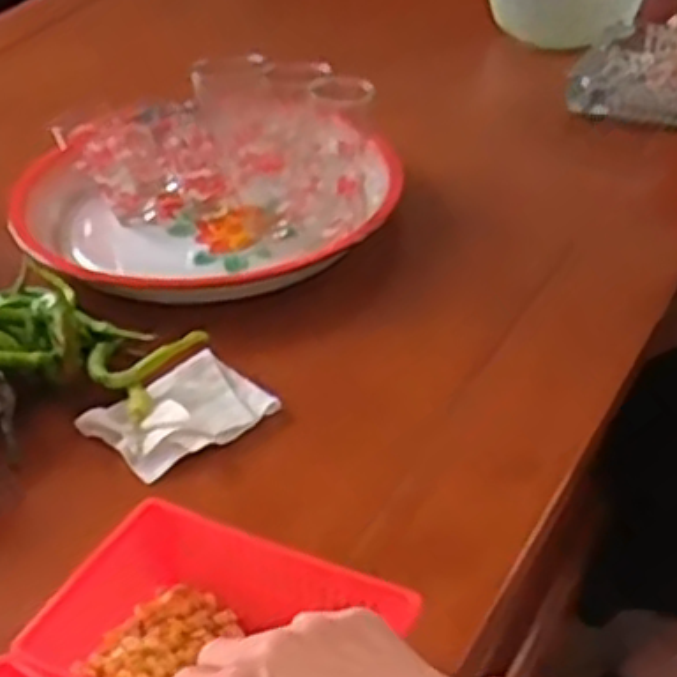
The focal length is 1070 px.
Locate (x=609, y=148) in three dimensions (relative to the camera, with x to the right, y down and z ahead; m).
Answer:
(0.241, -0.165, 1.008)

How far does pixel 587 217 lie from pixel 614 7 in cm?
29.1

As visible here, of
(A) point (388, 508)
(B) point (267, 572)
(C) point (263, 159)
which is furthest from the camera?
(C) point (263, 159)

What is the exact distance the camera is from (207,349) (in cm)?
72.1

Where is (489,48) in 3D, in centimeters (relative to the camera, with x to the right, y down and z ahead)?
(16.1, -30.7, 122.2)

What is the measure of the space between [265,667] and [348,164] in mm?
538

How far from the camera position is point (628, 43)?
3.634 feet

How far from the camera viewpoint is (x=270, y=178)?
0.89 m

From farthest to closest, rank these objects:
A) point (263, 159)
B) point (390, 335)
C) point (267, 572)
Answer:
point (263, 159), point (390, 335), point (267, 572)

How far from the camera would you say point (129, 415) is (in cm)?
67.3

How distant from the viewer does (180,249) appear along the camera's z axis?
2.952 ft

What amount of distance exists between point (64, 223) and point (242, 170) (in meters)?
0.17

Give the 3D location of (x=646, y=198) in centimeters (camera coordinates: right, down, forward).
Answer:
(25.9, -11.5, 94.6)

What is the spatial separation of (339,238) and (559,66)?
1.488ft

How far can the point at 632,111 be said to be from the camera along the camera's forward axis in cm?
103.3

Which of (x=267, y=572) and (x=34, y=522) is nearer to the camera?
(x=267, y=572)

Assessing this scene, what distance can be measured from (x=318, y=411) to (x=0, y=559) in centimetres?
21.9

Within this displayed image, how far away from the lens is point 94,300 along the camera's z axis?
31.49 inches

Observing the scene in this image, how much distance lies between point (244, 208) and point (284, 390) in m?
0.22

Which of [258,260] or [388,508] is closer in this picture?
[388,508]

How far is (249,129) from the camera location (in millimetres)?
938

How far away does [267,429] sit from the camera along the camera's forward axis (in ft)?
2.22

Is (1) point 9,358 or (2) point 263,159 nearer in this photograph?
(1) point 9,358
